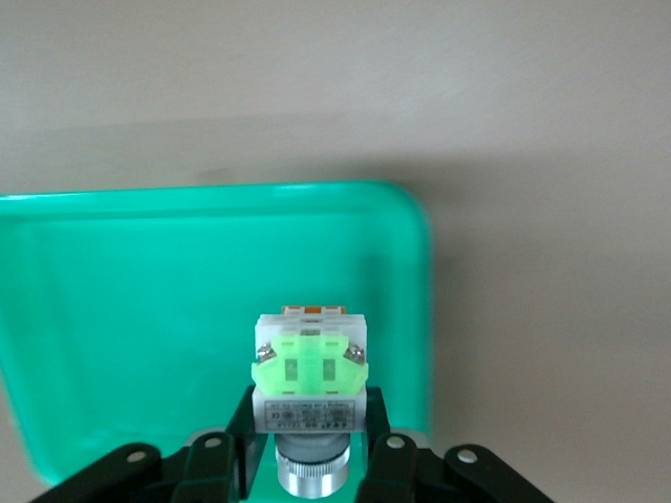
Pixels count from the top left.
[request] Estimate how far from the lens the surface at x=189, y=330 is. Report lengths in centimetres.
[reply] 32 cm
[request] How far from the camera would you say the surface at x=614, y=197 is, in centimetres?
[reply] 25 cm
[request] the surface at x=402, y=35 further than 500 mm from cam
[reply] No
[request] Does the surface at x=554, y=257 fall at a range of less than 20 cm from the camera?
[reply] No
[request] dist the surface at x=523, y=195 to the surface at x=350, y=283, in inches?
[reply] 5 in
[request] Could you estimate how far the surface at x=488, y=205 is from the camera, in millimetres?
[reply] 260 mm
